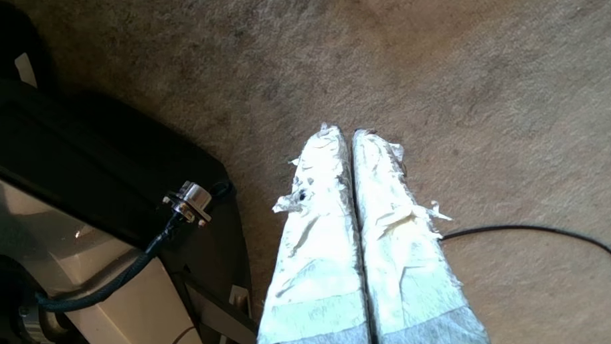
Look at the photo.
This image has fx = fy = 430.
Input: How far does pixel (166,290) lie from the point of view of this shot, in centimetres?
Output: About 34.7cm.
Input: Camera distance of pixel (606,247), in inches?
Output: About 23.8in.
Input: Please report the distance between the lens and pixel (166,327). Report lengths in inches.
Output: About 14.3in.
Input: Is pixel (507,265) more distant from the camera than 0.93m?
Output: No.
